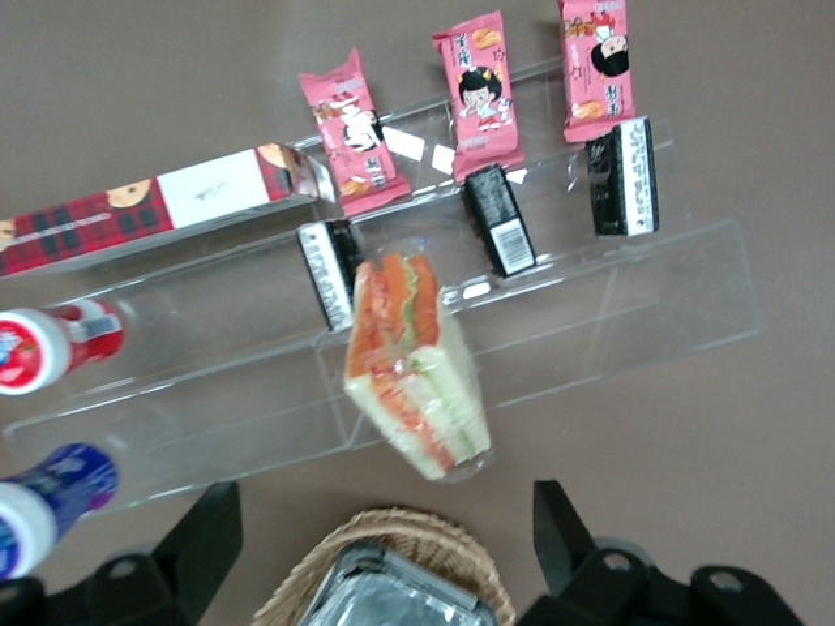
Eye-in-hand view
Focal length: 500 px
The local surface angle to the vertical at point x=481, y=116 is 87 degrees.
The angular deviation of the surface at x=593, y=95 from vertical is 86 degrees.
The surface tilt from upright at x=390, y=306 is 24 degrees.
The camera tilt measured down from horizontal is 83 degrees.
